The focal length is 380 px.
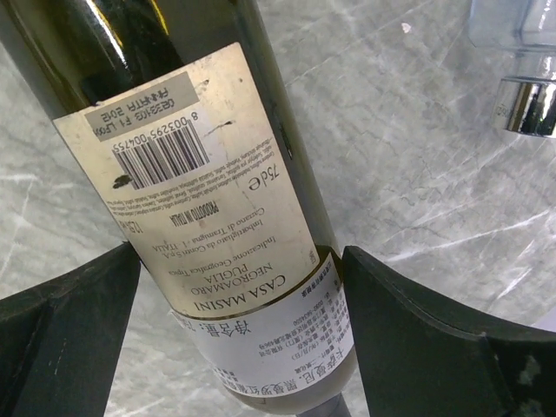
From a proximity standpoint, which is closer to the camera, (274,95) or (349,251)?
(274,95)

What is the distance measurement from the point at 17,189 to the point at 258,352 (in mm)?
123

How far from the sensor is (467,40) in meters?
0.198

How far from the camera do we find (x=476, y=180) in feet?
0.774

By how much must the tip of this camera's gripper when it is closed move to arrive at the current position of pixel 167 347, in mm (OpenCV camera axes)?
(-48, 61, 62)

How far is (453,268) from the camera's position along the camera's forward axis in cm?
26.0

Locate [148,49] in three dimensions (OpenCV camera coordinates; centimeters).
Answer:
(-3.1, -3.8, 8.7)

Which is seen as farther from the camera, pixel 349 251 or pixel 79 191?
pixel 79 191

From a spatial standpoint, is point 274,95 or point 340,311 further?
point 340,311

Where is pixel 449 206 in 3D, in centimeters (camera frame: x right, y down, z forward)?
(10.4, -0.1, 23.7)

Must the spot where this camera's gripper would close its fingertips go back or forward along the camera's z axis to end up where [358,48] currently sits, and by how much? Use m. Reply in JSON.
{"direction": "forward", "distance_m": 0.032}

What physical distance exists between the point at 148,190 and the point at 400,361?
0.256 feet

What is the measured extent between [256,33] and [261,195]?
0.046 metres

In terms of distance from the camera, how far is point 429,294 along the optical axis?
9.8 cm

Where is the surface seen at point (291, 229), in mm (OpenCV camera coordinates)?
(4, 7, 119)

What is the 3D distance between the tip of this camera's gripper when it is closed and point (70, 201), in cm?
8.2

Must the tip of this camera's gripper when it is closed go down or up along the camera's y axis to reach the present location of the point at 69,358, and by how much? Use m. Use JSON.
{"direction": "down", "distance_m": 0.020}

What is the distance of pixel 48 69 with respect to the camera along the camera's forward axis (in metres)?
0.090

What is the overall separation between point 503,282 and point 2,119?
32.0 cm

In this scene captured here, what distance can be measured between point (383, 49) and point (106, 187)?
0.146m

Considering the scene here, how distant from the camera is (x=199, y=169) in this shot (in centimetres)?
10.0

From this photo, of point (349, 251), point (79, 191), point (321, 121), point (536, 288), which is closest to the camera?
point (349, 251)

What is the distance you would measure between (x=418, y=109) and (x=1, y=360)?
0.666 feet

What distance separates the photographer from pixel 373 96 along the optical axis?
193 mm

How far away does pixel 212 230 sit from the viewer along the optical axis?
108 mm

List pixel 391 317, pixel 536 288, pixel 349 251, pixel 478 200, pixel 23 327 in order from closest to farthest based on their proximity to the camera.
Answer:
pixel 23 327, pixel 391 317, pixel 349 251, pixel 478 200, pixel 536 288

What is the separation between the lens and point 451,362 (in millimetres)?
70
